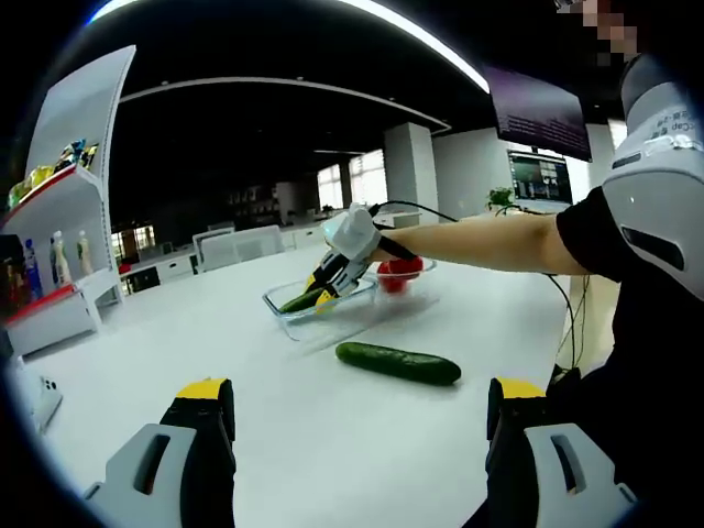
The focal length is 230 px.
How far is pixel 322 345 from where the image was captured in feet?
1.11

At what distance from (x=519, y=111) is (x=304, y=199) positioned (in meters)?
4.13

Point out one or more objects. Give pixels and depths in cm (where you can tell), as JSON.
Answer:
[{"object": "white table", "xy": [220, 330], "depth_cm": 39.4}, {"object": "clear bowl", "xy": [418, 276]}, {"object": "clear glass container", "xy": [297, 321]}, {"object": "loose cucumber", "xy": [397, 361], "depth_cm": 24.8}]

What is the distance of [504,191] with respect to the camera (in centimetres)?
231.6

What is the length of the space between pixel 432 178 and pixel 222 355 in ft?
15.41

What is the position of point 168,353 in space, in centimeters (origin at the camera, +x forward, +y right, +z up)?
(30.0, -35.4, -16.1)

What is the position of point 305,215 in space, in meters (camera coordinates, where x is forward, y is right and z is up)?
(4.323, -1.042, 1.000)

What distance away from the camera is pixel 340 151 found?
4.68 meters

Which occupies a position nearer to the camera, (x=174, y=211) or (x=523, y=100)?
(x=523, y=100)

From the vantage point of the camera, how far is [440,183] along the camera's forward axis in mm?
4867

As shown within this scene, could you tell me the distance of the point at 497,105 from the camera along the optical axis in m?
0.58

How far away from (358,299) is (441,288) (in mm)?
220

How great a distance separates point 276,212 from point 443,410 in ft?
13.96

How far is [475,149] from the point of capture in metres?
3.99

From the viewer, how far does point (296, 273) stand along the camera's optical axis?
759 mm

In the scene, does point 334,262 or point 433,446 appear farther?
point 334,262

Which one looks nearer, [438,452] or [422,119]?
[438,452]

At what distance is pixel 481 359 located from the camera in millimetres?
256
